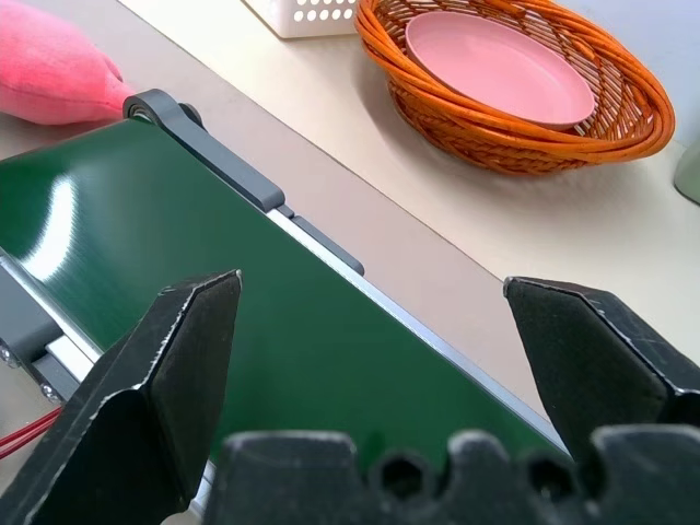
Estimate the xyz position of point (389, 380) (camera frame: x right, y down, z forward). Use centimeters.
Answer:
(1.5, 4.0, 14.4)

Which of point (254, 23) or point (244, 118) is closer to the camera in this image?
point (244, 118)

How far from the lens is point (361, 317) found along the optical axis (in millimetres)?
159

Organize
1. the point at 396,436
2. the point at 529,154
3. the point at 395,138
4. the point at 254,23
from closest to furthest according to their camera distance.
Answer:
the point at 396,436 < the point at 529,154 < the point at 395,138 < the point at 254,23

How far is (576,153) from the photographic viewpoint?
0.846 ft

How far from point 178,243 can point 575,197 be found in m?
0.329

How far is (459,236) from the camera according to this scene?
11.41 inches

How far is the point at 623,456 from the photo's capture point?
47mm

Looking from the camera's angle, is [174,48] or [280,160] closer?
[280,160]

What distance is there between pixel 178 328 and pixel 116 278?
91mm

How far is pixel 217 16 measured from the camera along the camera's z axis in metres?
0.388

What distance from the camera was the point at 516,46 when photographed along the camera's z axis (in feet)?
1.383

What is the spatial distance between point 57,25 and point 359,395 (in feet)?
0.825

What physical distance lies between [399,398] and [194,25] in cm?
36.8

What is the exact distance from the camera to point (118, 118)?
0.254m

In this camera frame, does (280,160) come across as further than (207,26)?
No

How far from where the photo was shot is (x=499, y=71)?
0.396 m

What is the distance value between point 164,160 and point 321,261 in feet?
0.267

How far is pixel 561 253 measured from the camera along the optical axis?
12.10 inches

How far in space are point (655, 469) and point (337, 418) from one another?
94mm

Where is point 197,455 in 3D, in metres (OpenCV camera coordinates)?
(-0.024, 0.032, 0.071)

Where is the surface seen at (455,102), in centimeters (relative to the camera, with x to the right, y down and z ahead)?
(6.8, -9.7, 26.1)

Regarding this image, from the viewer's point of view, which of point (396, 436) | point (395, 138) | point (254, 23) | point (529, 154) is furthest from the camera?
point (254, 23)
